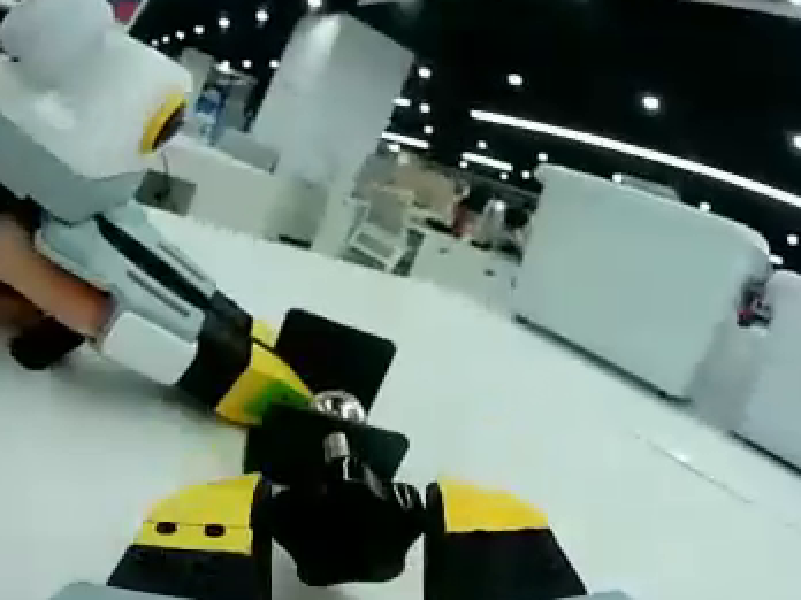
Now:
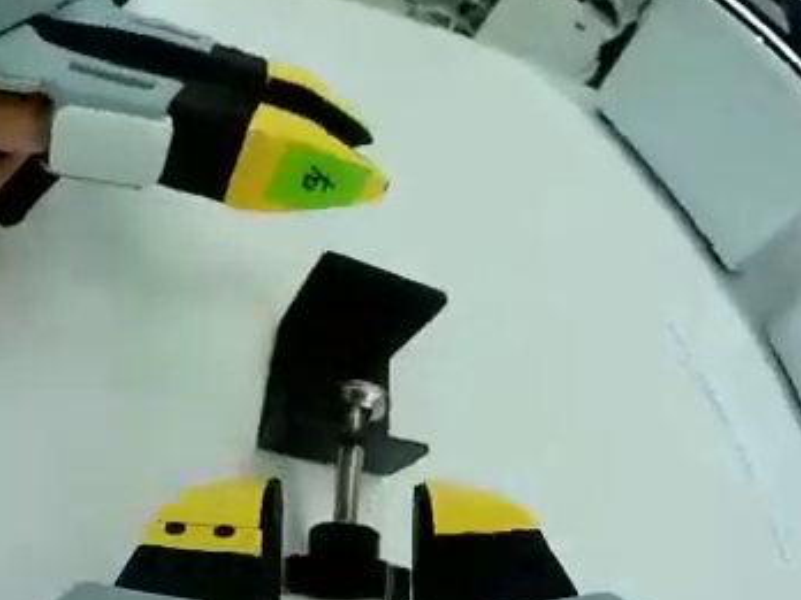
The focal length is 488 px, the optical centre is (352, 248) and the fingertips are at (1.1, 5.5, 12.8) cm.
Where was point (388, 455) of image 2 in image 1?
[374, 440]
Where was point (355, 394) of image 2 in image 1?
[335, 402]
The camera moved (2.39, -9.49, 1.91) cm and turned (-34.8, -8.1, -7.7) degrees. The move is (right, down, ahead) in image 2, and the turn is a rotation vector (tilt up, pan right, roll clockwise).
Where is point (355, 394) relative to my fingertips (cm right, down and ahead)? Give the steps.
Match in image 1: (335, 402)
Lens distortion: small
Without the rotation = (335, 402) rotated by (34.8, 8.1, 7.7) degrees = (406, 98)
Shift in y = 98 - 394 = -296 px
Pixels from centre = 98 - 248 = -150 px
Depth = (focal length * move down - pixels from centre * move ahead) / shift = (488 * (-9.49) - (-150) * 1.91) / (-296) = (-4631.12 - (-286.5)) / (-296) = -4344.62 / (-296) = 14.7 cm
Right of the camera = (x - centre x) * depth / focal length = (355 - 352) * 14.7 / 488 = 0.1 cm
Down from the camera = (y - centre y) * depth / focal length = (394 - 248) * 14.7 / 488 = 4.4 cm
From the fingertips = (right, down, depth) - fingertips = (0.1, 4.4, 14.7) - (1.1, 5.5, 12.8) = (-1.0, -1.1, 1.9) cm
Between the fingers? no
